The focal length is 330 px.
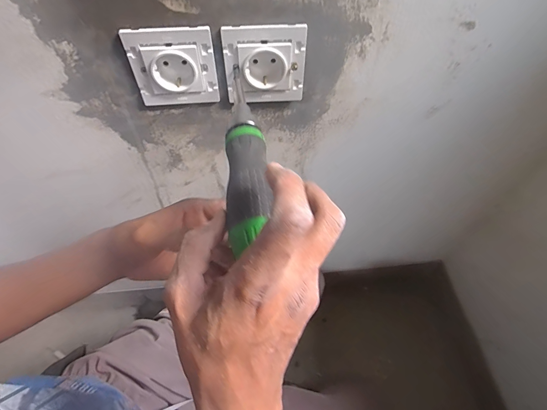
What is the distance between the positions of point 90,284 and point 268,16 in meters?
0.32

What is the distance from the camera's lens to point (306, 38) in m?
0.32

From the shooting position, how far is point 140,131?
0.40 meters

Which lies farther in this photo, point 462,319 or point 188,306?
point 462,319

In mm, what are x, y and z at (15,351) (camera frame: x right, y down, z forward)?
(-586, 331, 738)

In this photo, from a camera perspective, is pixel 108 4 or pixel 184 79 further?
pixel 184 79

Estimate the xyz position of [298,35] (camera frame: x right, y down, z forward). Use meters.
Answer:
(0.025, -0.166, 0.318)

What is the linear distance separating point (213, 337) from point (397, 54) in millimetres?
333

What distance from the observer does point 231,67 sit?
1.111 feet

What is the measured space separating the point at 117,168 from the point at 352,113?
1.058 ft

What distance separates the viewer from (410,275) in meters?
0.91

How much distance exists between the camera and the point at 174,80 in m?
0.36

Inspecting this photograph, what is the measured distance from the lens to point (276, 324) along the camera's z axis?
0.18 metres

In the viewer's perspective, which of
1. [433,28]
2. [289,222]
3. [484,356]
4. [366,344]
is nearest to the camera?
[289,222]

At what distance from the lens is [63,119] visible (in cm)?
37.3

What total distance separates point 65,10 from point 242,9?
0.507 ft

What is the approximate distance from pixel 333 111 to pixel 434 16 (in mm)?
138

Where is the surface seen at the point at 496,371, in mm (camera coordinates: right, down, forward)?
(441, 331, 644)

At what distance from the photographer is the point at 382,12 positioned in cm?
31.2

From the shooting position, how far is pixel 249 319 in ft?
0.56

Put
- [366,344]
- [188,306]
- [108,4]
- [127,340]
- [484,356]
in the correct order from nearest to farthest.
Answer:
1. [188,306]
2. [108,4]
3. [127,340]
4. [484,356]
5. [366,344]

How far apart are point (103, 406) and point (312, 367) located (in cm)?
49.5

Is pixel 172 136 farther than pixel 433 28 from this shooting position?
Yes
